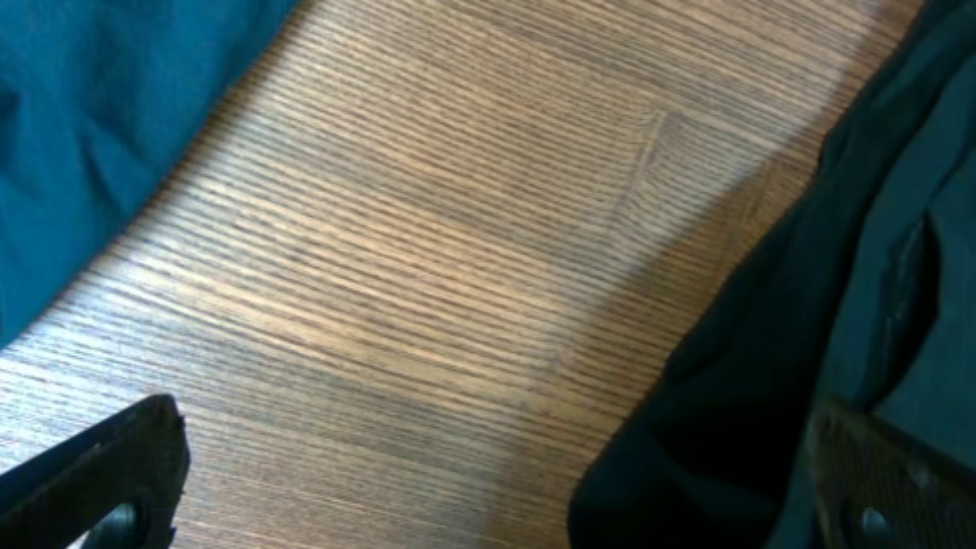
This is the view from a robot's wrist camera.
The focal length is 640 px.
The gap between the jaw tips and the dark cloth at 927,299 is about 16.2 centimetres.
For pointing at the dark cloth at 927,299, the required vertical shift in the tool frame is down.
